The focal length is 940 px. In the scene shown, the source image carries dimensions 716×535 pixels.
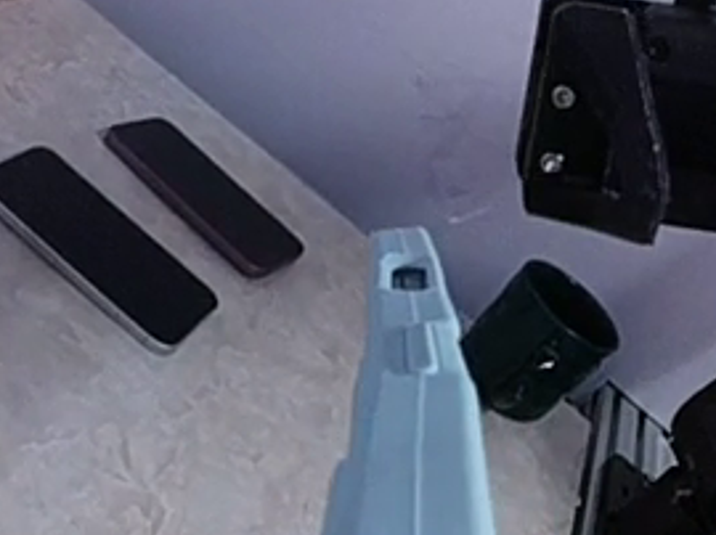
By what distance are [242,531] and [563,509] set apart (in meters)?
0.269

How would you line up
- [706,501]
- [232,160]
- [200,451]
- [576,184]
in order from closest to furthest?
[576,184]
[200,451]
[706,501]
[232,160]

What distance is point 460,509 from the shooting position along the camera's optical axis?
63 mm

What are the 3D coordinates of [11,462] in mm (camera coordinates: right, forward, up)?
(-147, 374, -82)

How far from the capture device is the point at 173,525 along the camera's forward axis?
0.404 meters

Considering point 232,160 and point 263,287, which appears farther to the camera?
point 232,160

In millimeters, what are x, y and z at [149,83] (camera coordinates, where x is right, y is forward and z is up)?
(-162, 709, 143)

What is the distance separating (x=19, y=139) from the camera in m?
0.547

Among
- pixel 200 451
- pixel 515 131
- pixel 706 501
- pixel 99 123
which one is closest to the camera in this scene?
pixel 200 451

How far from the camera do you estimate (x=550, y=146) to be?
265 mm

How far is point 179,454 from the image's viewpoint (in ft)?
1.441

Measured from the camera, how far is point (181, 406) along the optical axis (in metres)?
0.467

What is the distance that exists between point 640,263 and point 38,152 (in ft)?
1.583

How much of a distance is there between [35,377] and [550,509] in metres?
0.350

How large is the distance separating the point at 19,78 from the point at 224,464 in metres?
0.312

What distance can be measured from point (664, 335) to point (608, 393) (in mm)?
70

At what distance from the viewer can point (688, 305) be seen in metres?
0.755

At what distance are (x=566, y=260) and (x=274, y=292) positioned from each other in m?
0.288

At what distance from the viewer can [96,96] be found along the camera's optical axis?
643 millimetres

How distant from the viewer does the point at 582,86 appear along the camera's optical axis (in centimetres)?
25.5

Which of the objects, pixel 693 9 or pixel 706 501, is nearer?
pixel 693 9

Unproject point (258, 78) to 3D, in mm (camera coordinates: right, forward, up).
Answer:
(-87, 804, 165)

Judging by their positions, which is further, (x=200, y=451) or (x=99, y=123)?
(x=99, y=123)
